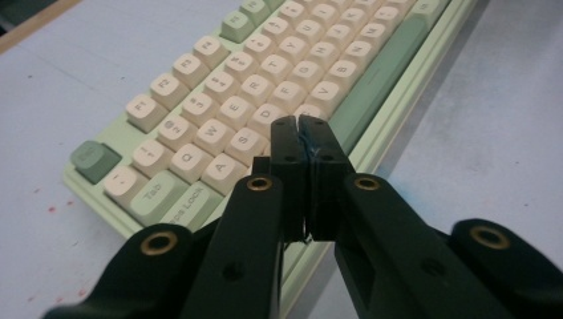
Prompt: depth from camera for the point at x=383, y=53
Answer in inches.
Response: 6.6

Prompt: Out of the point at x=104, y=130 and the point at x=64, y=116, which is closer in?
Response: point at x=104, y=130

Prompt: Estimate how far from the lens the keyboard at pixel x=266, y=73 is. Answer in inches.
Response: 6.7

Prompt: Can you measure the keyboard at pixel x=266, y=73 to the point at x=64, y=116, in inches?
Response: 7.0

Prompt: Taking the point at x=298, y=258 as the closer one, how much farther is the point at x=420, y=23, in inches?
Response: 2.1

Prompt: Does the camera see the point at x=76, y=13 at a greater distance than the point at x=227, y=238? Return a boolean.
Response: True

